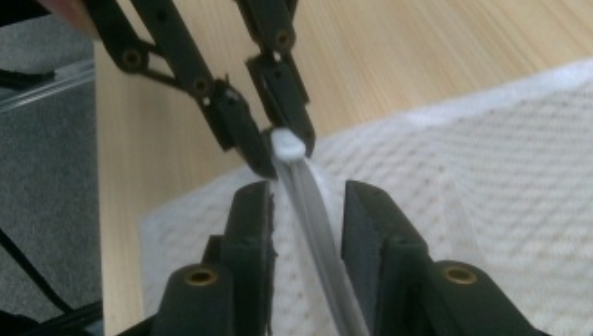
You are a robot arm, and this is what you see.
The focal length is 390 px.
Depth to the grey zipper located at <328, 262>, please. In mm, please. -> The depth of the grey zipper located at <328, 262> is 160mm.
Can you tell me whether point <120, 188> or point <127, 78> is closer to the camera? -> Measured from the camera, the closer of point <120, 188> and point <127, 78> is point <120, 188>.
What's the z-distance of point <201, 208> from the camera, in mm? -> From where the picture was taken, point <201, 208> is about 187mm away.
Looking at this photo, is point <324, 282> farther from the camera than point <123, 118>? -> No
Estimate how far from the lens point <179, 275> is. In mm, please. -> The depth of point <179, 275> is 68mm.
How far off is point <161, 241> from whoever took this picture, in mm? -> The camera sees point <161, 241> at a depth of 181mm.
